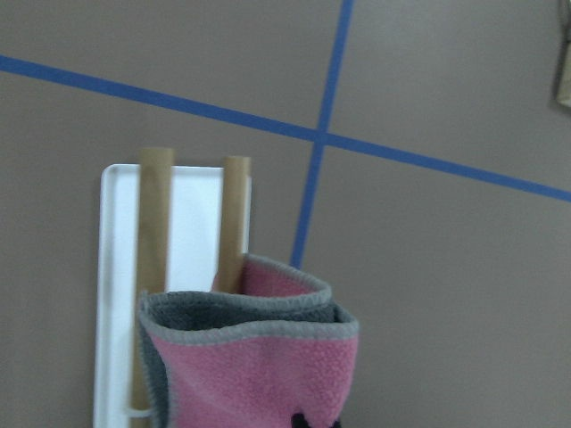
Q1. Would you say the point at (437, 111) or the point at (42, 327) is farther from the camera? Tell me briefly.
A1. The point at (437, 111) is farther.

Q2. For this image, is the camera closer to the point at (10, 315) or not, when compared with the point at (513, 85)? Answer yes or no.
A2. yes

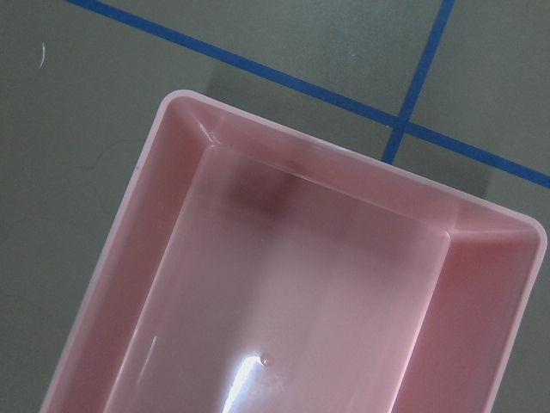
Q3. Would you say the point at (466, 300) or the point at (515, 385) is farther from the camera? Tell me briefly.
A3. The point at (515, 385) is farther.

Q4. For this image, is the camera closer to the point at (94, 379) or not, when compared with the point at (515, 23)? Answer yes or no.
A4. yes

